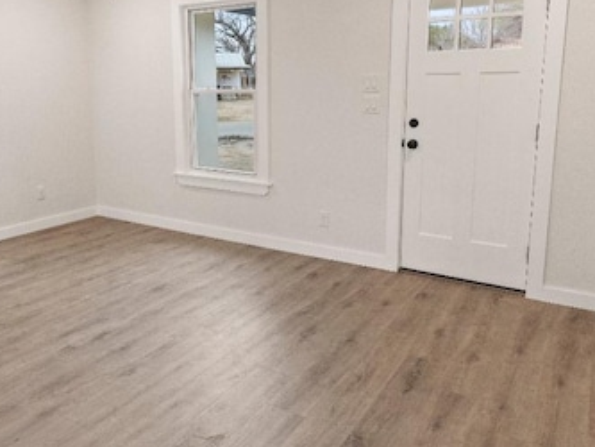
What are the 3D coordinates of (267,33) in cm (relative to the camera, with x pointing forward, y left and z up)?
(398, 25, 152)

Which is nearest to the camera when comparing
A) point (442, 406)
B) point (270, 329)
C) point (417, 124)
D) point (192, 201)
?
point (442, 406)

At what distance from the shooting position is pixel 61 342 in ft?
9.05

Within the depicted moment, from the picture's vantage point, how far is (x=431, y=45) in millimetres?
3448

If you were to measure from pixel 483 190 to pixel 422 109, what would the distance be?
0.67m

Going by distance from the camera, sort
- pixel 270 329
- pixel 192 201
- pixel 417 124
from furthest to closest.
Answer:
pixel 192 201 → pixel 417 124 → pixel 270 329

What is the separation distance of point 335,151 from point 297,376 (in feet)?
6.39

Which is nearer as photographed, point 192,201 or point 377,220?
point 377,220

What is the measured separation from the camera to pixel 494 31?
10.7 ft

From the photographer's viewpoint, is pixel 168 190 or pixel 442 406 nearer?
pixel 442 406

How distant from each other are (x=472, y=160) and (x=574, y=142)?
587mm

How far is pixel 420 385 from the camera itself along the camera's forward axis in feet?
8.12

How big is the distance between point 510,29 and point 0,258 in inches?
162

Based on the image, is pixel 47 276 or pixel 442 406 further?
pixel 47 276

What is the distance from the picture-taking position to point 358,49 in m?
3.68

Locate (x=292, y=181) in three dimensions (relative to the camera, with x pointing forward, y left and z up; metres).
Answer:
(4.21, 0.05, 0.35)

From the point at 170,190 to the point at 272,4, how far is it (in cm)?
201

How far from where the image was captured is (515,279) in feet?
11.5

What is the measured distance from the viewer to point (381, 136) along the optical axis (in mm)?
3748

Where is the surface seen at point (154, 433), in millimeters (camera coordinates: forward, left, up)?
(2082, 572, -822)

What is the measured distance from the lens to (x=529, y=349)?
9.24ft

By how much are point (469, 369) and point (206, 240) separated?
8.79 feet

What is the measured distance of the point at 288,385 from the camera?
2.44m
